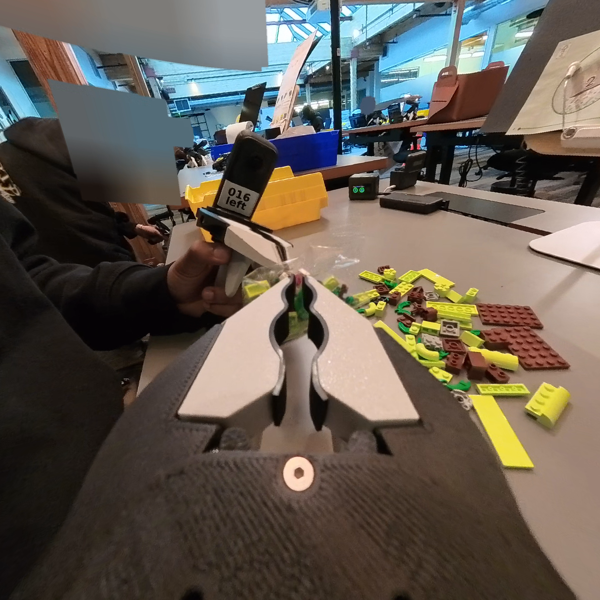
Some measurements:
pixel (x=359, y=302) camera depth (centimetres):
29.4
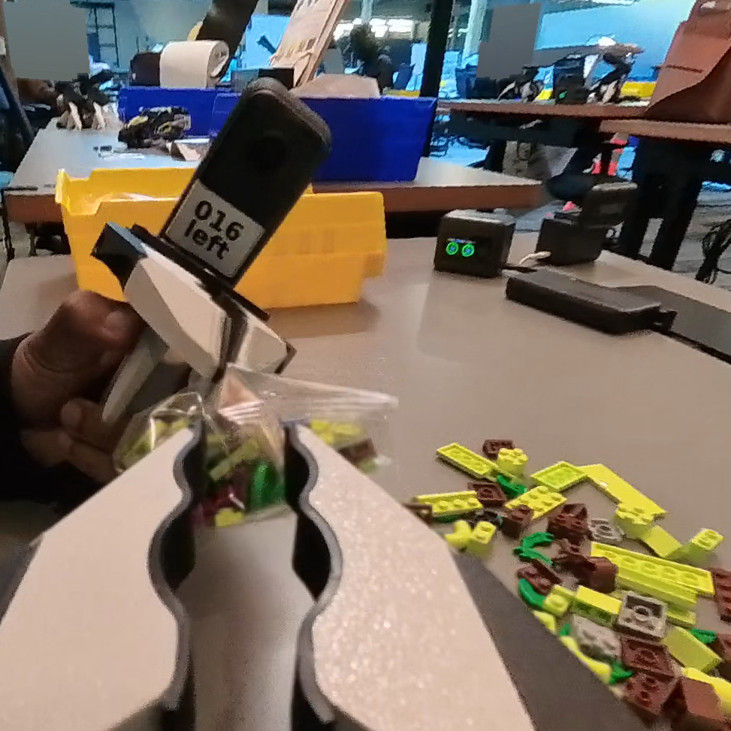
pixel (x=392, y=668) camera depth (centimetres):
7.1
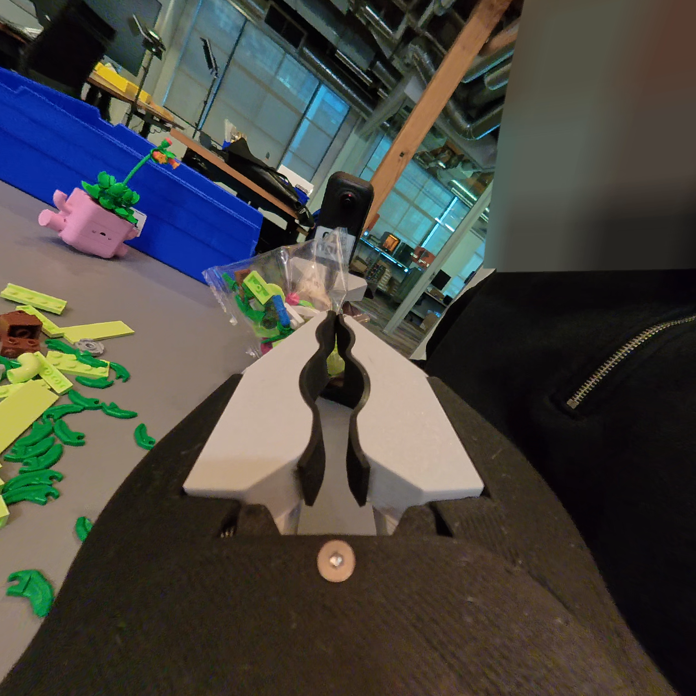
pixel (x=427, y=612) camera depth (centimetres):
4.5
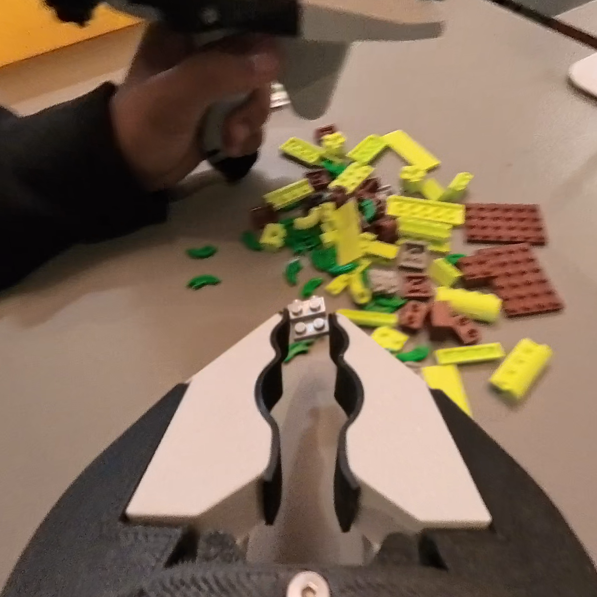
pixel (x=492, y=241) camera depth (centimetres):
22.5
